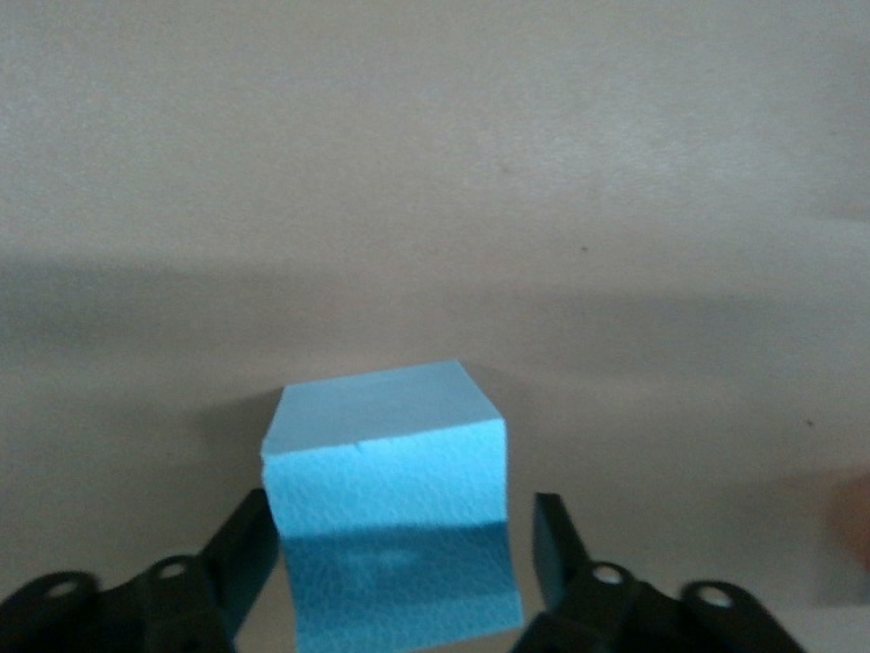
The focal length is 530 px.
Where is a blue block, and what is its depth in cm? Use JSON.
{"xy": [385, 463], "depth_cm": 12.5}
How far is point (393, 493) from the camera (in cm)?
12.7
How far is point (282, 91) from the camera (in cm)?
15.3
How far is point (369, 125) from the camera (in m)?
0.159
